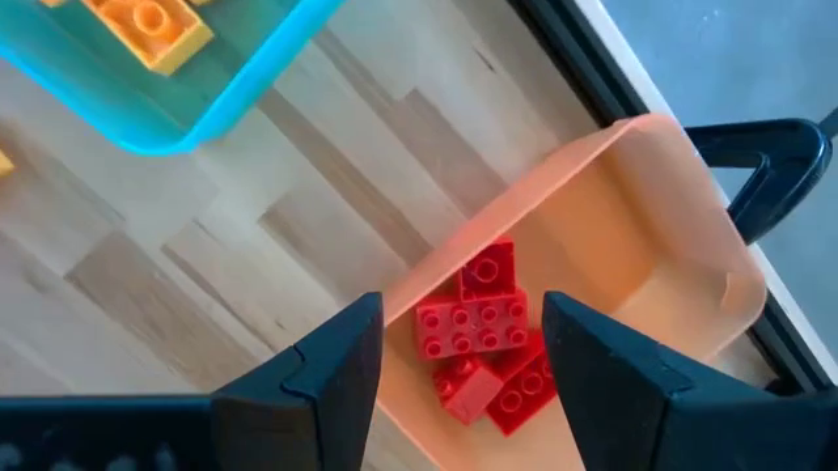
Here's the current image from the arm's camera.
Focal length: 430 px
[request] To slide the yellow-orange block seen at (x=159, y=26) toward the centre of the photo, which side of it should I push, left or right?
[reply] left
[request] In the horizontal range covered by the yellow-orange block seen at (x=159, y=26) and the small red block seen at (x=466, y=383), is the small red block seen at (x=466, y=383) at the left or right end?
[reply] right
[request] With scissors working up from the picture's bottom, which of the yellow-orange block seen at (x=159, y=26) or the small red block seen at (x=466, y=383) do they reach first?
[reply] the small red block
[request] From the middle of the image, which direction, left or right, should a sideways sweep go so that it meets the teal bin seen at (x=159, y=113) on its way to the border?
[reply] left
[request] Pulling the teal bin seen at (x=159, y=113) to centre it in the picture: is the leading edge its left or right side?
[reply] right
